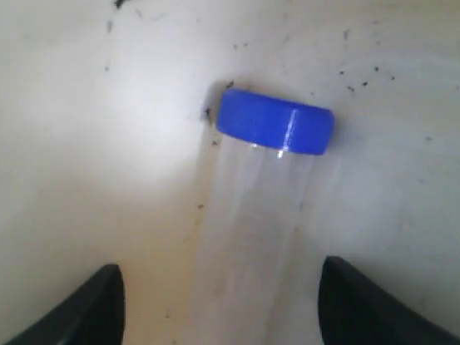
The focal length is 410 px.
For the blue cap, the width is 1.3 cm.
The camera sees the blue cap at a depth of 11.1 cm.
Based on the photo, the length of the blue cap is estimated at 3.3 cm.
